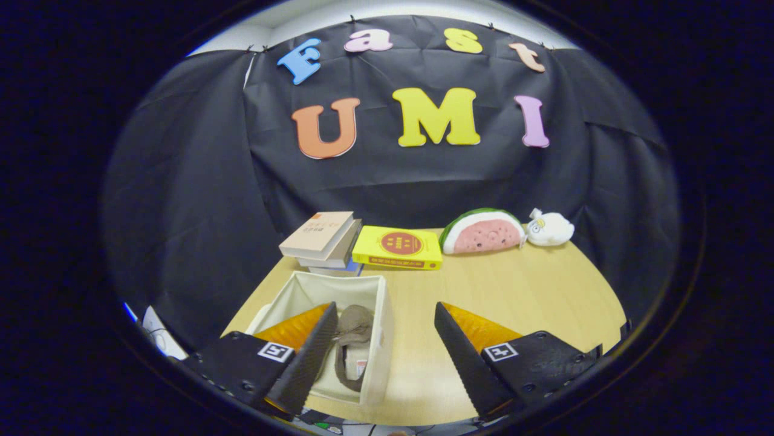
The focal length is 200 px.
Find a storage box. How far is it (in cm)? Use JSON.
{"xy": [378, 327], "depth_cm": 22.2}
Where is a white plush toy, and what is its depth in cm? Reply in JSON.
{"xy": [549, 229], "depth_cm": 52.3}
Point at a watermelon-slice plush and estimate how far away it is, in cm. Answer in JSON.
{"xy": [482, 233], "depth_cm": 55.8}
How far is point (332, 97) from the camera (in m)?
0.71
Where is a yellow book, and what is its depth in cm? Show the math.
Location: (397, 247)
Edges: (355, 243), (440, 251)
Apparent span = sqrt((440 - 355)^2 + (251 - 243)^2) = 85 px
Actual span ≈ 25.6 cm
Depth = focal length * actual span / apparent span = 200 * 25.6 / 85 = 60.2 cm
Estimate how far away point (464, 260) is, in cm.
58.5
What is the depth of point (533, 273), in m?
0.45
